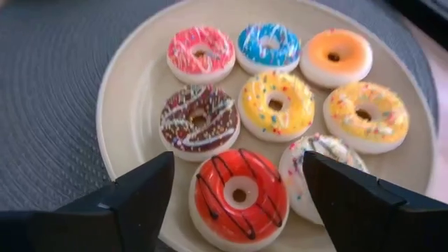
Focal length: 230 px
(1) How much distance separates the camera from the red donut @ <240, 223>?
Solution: 4.1in
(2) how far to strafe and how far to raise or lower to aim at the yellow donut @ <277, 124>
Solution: right 0.8in / up 0.3in
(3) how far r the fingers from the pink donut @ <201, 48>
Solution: 3.7in
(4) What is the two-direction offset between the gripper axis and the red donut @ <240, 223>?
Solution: left 0.1in / down 0.9in
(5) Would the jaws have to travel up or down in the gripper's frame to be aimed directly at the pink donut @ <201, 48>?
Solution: up
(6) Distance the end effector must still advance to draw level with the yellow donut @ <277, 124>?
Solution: 1.2in
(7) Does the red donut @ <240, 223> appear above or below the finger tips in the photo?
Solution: below
